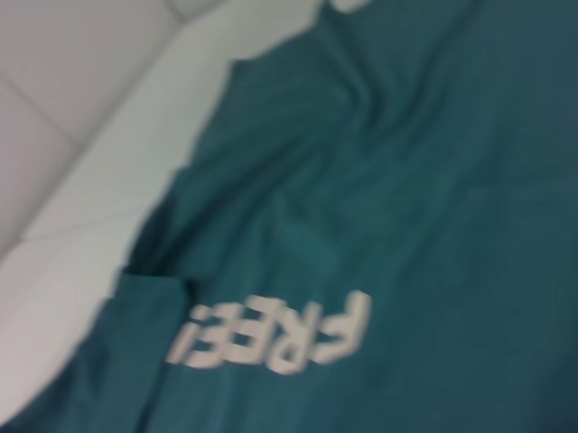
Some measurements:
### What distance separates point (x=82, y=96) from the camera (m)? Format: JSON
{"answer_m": 1.031}

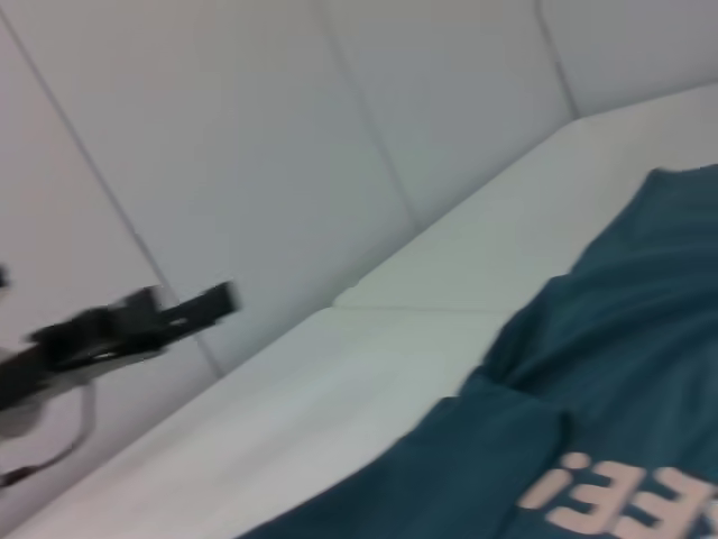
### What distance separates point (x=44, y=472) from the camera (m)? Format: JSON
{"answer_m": 0.818}

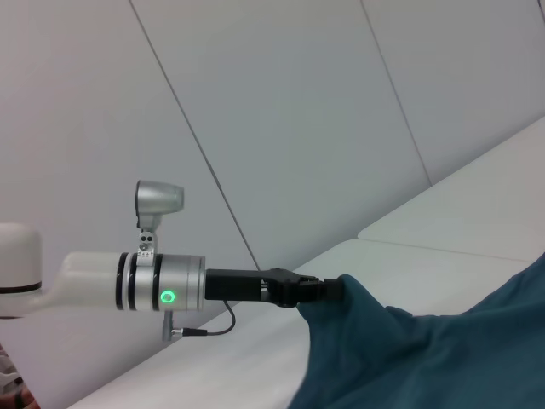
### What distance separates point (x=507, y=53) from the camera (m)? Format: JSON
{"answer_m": 1.052}

